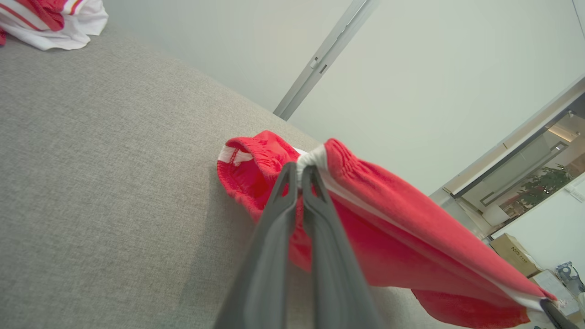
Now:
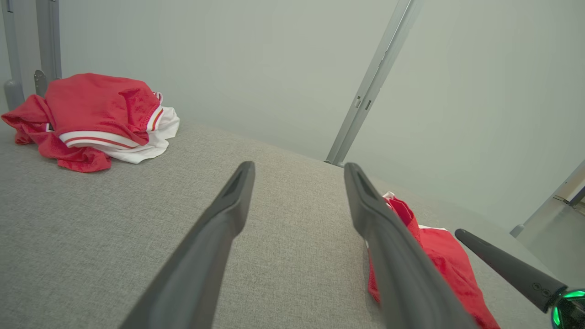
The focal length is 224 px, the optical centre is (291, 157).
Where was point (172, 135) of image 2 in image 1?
[96, 32]
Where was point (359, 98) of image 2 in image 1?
[316, 59]
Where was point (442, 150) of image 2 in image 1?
[374, 128]
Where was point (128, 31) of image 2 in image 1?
out of view
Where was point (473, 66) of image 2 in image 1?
[418, 57]
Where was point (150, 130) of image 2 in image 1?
[67, 12]
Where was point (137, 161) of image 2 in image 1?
[44, 48]
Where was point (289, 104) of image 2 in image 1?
[243, 45]
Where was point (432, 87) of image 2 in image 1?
[381, 68]
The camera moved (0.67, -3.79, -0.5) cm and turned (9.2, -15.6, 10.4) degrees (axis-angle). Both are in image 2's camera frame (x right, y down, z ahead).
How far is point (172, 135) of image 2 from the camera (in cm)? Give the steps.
Same point in image 1: (96, 32)
Lens distortion: too large to triangulate
Estimated depth ≈ 39.4 cm
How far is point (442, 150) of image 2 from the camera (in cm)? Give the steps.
Same point in image 1: (374, 128)
Lens distortion: small
Without the rotation = (374, 128) rotated by (-9.2, 15.6, -10.4) degrees = (447, 140)
Shift in y = 140 − 150 = -10 px
Pixels from centre = 140 − 157 = -17 px
Depth = (focal length × move down − pixels from centre × move ahead) / shift = (224 × (-3.79) − (-17) × (-0.5)) / (-10) = (-848.96 − 8.5) / (-10) = -857.46 / (-10) = 85.7 cm
